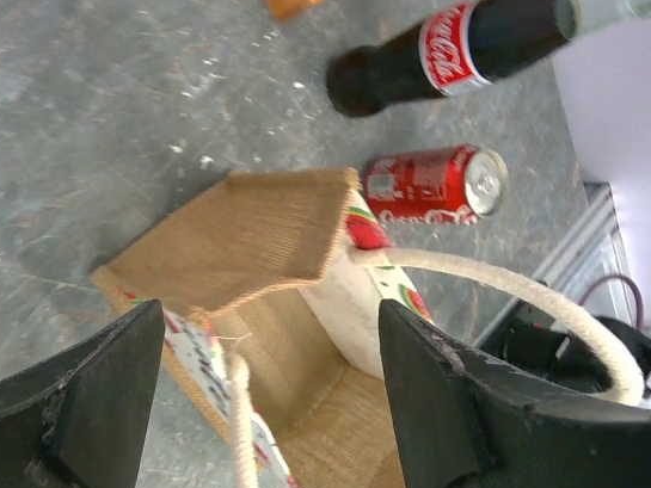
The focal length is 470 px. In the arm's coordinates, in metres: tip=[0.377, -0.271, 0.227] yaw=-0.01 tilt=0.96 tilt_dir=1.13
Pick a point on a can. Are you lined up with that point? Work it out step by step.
Can: at (455, 184)
Going straight down, the gripper lands at: (125, 265)
Gap right in the image ≈ 0.228 m
Gap up in the image ≈ 0.057 m
Image right, in the arm's axes = (cos(yaw), sin(yaw)) = (cos(-0.01), sin(-0.01)) = (1.000, -0.010)
Image up, in the arm's axes = (-sin(yaw), cos(yaw)) = (0.010, 1.000)
Move = gap right × image right + gap up × image up = 0.228 × (1.000, -0.010) + 0.057 × (0.010, 1.000) = (0.229, 0.055) m
New position = tip + move = (0.377, -0.271) + (0.229, 0.055) = (0.606, -0.216) m
Length of the move = √(0.229² + 0.055²) = 0.236 m
Lined up (within 0.02 m)? 0.236 ≥ 0.02, so no
